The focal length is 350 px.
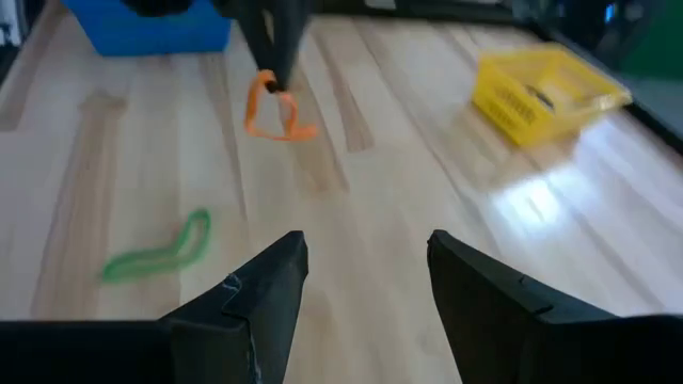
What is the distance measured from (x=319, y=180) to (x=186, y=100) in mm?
154

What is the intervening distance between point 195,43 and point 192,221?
0.742 feet

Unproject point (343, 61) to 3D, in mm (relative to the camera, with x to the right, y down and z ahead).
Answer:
(2, -161, 434)

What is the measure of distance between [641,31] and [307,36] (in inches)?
127.47

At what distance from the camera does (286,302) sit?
8.1 centimetres

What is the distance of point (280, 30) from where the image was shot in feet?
0.611

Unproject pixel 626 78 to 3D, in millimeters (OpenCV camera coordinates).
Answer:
(2262, -883, 2723)

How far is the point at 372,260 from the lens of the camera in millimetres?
254

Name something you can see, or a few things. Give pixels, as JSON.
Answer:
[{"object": "green band", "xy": [160, 251]}, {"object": "orange band", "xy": [271, 112]}]

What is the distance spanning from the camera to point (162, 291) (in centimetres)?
21.2

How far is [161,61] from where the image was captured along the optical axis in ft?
1.189

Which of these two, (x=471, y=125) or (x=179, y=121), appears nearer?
(x=179, y=121)

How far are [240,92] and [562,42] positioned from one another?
1.789 feet

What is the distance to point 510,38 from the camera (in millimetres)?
586

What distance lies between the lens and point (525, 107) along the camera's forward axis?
0.355m

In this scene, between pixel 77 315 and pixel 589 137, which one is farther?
pixel 589 137

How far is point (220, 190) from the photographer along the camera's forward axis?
0.883ft

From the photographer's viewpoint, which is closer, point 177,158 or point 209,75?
point 177,158
